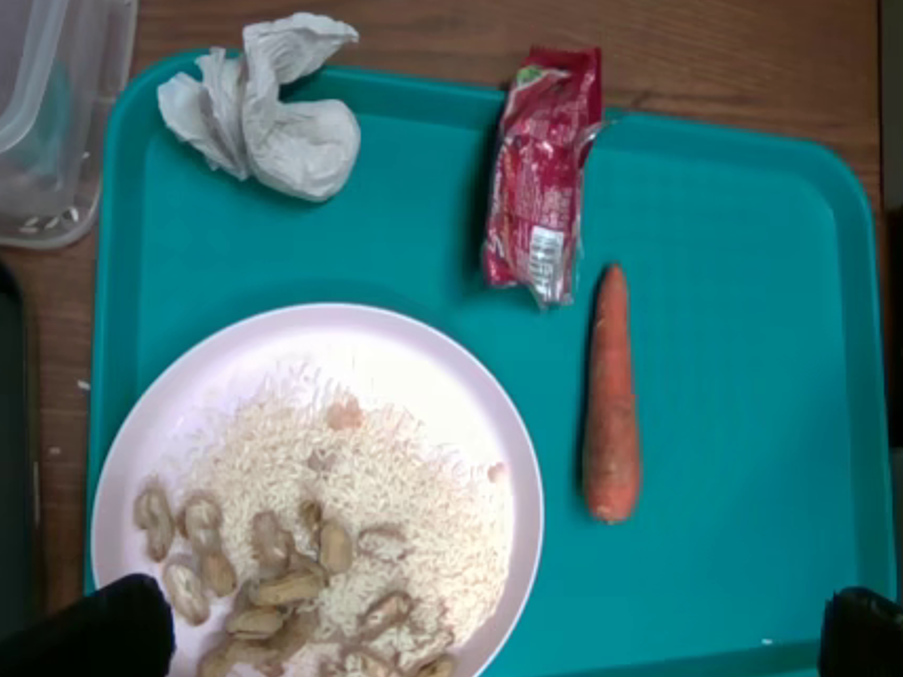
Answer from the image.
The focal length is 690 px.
Between the tray at column 680, row 593 and the white plate at column 372, row 349, the distance is 20.7 centimeters.
At its longest, the red crinkled snack wrapper measures roughly 11.7 centimeters.
Comparing how far the white plate and the tray are from the camera, the nearer is the white plate.
